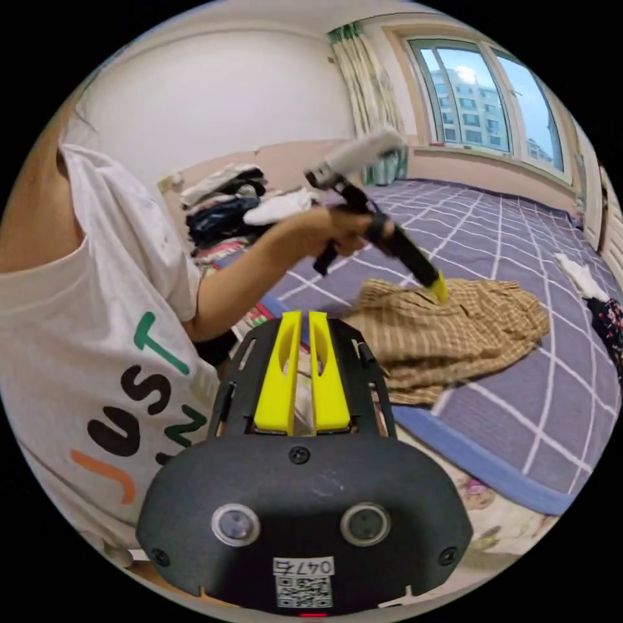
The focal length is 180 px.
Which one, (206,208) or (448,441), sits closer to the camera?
(448,441)

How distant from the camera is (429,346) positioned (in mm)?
243

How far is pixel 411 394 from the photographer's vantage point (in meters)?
0.230

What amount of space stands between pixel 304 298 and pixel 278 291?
91mm

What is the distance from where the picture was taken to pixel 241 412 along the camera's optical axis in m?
0.061

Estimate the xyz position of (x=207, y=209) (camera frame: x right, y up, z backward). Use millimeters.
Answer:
(-525, 524, -726)

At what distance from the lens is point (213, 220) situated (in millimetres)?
744

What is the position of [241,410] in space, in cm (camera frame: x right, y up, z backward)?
(-2.8, -3.7, -6.2)

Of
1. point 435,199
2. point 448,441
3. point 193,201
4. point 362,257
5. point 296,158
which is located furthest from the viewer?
point 296,158

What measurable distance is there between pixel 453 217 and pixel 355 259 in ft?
2.261

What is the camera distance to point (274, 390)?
0.070m

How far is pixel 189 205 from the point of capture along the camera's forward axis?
69.9 cm

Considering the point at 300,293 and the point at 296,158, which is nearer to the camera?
the point at 300,293

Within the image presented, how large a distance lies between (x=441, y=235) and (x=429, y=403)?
2.112ft

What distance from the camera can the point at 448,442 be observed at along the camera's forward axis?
16.8 cm

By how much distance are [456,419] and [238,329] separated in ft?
1.671

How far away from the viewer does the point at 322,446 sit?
0.046 meters

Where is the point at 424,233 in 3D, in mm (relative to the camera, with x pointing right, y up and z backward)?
(433, 315, -592)

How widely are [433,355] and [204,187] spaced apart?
106.8 cm

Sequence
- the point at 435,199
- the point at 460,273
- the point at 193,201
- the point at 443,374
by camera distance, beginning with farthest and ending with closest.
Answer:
the point at 435,199
the point at 193,201
the point at 460,273
the point at 443,374

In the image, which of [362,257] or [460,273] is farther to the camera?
[362,257]

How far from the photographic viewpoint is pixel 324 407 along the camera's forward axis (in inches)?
2.54

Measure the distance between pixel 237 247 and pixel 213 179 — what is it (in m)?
0.372
